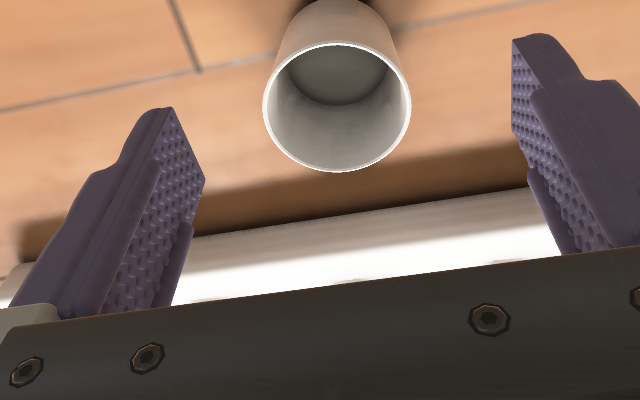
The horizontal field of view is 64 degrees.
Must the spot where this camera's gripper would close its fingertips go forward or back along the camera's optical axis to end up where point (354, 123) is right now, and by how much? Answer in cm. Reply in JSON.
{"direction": "forward", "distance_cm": 9.8}

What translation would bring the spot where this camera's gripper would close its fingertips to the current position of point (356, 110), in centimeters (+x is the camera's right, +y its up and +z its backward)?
(1.2, 2.0, -10.6)

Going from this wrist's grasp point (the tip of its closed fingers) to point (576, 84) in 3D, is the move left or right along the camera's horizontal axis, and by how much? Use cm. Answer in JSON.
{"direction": "right", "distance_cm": 4.8}

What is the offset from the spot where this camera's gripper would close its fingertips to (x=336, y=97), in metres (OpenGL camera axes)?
(0.002, 0.027, -0.110)

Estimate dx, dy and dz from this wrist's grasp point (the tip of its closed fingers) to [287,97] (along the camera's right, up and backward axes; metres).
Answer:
(-0.022, 0.024, -0.093)

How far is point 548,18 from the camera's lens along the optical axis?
24.2 centimetres

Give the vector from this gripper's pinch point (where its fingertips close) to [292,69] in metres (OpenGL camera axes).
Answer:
(-0.020, 0.039, -0.101)

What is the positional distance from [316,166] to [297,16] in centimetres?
7.1

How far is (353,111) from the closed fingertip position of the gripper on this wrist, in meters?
0.108

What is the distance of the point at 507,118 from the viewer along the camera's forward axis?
0.276m

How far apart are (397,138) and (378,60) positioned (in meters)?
0.053

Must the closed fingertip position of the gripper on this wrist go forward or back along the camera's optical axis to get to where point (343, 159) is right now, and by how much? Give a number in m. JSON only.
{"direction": "forward", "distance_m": 0.080}

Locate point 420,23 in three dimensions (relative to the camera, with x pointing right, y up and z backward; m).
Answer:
(0.048, 0.084, -0.245)

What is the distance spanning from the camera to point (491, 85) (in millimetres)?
264

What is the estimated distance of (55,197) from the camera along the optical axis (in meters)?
0.321

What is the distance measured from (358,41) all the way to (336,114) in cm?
6.9

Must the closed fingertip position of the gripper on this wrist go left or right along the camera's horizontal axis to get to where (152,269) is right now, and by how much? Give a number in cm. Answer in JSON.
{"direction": "left", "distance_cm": 4.7}

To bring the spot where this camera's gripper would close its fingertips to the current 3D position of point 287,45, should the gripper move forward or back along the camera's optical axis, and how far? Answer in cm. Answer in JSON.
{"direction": "forward", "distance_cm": 5.7}

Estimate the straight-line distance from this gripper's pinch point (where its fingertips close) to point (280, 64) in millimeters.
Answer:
57

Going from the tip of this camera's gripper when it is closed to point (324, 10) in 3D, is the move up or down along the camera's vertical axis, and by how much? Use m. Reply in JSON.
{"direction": "up", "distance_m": 0.057}
